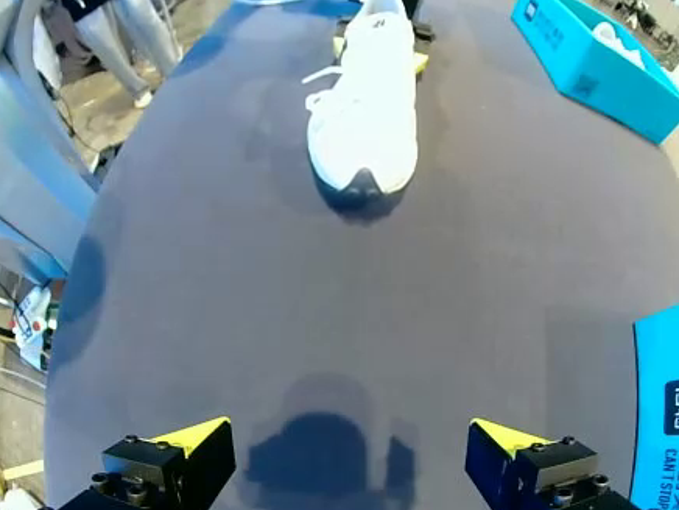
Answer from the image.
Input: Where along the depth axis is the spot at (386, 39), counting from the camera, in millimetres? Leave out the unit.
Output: 281
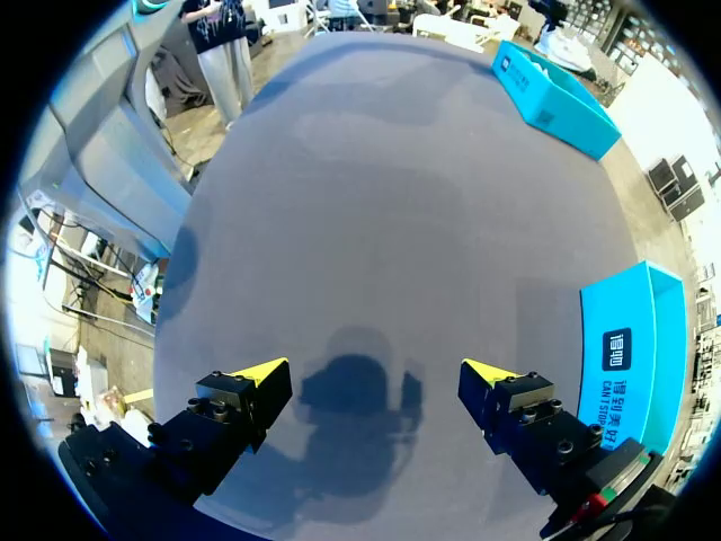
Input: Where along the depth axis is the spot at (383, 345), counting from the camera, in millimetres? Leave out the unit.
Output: 246
